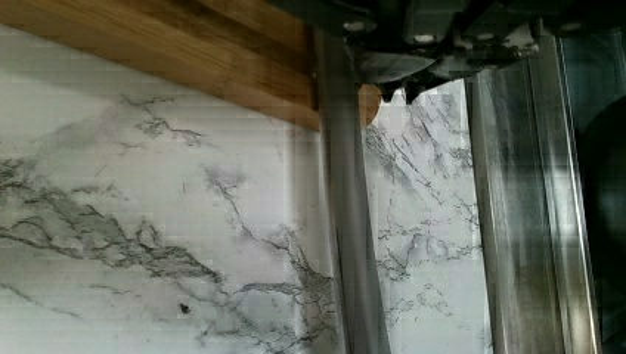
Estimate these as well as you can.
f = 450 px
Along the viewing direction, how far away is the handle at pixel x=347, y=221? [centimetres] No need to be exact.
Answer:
Looks like 18 cm.
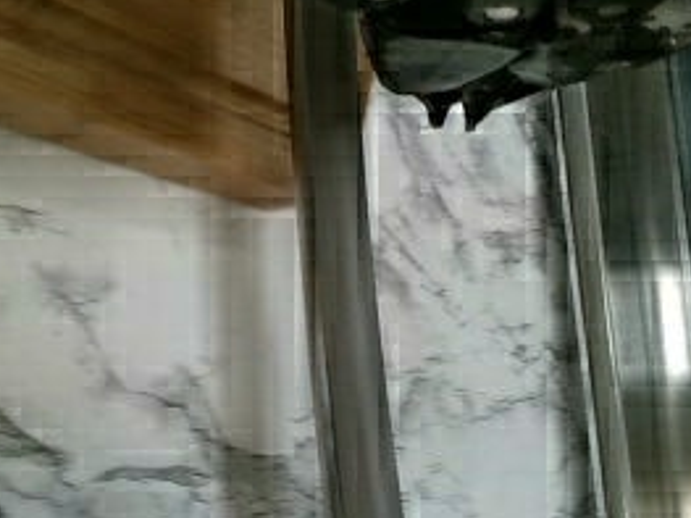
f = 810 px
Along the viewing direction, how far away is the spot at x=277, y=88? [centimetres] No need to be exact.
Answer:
Looks like 22 cm.
